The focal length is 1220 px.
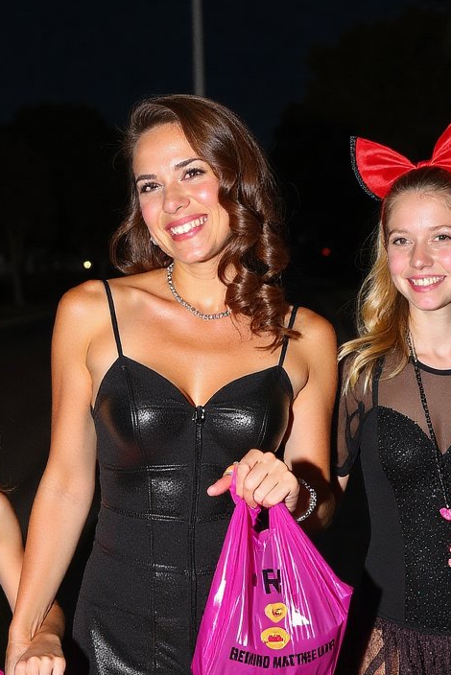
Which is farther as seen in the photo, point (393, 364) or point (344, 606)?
point (393, 364)

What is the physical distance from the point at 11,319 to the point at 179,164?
42413 millimetres

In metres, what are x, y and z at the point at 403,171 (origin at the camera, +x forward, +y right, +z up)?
(2.90, 0.42, 0.39)

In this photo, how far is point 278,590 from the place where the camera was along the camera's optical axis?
229cm

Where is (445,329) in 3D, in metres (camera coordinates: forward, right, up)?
(2.76, 0.50, 0.02)

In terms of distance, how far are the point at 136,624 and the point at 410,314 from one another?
945mm

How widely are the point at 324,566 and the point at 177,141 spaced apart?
96 centimetres

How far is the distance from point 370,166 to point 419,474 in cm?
76

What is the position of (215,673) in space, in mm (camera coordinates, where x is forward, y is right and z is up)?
(2251, -19, -629)

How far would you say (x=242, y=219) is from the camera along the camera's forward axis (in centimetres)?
269

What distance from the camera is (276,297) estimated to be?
2705 mm

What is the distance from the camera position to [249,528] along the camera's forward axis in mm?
2310

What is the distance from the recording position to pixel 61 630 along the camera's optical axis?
2.60 meters

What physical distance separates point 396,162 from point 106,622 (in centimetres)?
127

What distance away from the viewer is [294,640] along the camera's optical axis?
227 cm

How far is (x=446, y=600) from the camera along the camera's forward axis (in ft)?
8.66

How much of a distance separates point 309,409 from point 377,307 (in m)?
0.33

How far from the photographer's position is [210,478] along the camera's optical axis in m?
2.54

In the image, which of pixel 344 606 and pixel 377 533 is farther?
pixel 377 533

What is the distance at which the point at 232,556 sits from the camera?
2.28m
